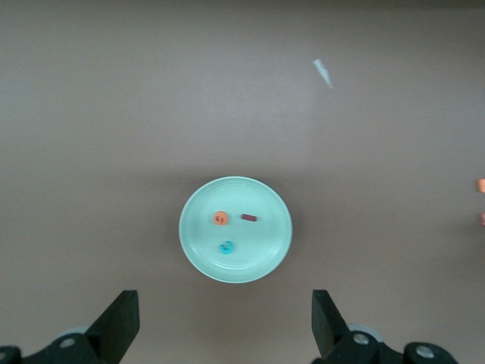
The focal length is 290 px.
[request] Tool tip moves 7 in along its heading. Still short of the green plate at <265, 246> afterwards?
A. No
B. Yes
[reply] B
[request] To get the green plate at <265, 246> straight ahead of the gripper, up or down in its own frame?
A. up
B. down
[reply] B
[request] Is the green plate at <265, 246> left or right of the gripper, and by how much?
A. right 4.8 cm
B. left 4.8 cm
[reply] A
